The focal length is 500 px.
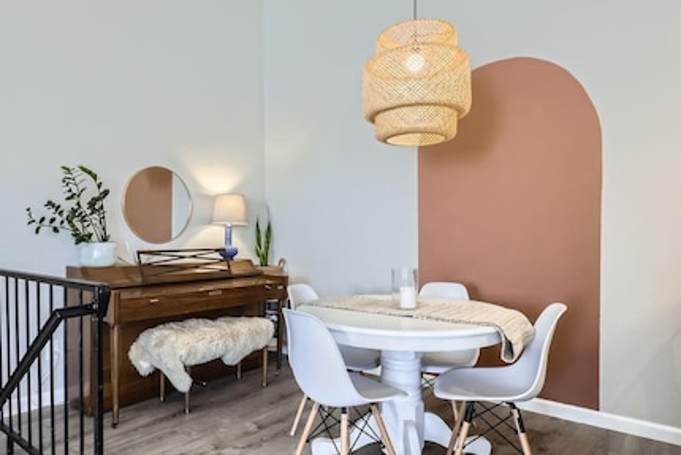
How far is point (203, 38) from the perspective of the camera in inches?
165

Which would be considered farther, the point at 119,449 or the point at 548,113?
the point at 548,113

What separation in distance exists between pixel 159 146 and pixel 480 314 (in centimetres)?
272

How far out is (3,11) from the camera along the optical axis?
2948 millimetres

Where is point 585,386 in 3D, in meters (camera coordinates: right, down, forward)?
(1.43, 0.94, 3.15)

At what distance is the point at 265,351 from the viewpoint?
3757mm

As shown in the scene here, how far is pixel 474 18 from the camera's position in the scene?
349 cm

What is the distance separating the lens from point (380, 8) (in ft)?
12.9

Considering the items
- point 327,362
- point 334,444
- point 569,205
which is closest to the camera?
point 327,362

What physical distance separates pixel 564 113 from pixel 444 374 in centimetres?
177

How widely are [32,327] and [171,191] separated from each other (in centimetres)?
142

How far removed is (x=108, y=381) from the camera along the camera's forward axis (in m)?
3.09

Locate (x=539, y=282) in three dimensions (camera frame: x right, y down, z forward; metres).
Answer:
(1.21, 0.34, 3.27)

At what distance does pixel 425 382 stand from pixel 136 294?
6.76 feet

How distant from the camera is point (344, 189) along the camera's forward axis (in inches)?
163

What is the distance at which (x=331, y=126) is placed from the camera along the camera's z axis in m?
4.22

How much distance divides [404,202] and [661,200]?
60.7 inches

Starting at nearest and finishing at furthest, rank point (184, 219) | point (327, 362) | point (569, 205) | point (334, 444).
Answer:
point (327, 362) < point (334, 444) < point (569, 205) < point (184, 219)

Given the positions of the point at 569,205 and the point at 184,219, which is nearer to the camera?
the point at 569,205

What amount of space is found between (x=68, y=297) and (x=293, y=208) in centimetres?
201

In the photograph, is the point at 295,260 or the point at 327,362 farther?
the point at 295,260

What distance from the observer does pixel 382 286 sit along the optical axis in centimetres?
393

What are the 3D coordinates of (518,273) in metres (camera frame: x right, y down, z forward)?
(1.11, 0.29, 3.33)
